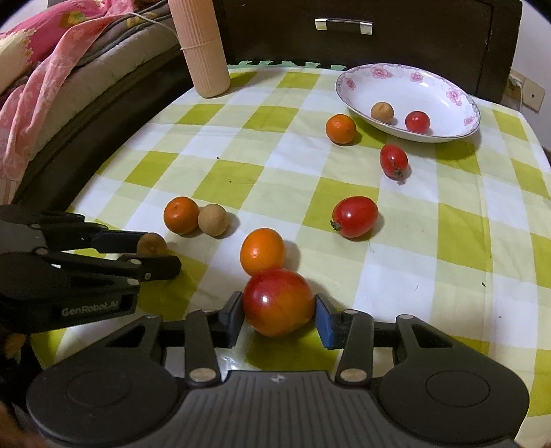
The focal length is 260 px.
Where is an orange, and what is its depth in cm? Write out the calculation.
Position in the image: (262, 249)
Endpoints: (240, 256), (283, 244)
Size in pixels = √((283 - 240)² + (256 - 244)²) = 45 px
Real size ≈ 3.1 cm
Distance from the camera = focal length · real size / size in pixels = 260 · 3.1 / 45 = 17.9 cm
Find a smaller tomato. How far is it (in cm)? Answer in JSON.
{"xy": [393, 159], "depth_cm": 20.4}
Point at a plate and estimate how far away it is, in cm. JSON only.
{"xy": [410, 89], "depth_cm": 27.8}
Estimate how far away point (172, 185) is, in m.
0.251
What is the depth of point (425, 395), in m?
0.044
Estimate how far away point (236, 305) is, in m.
0.122
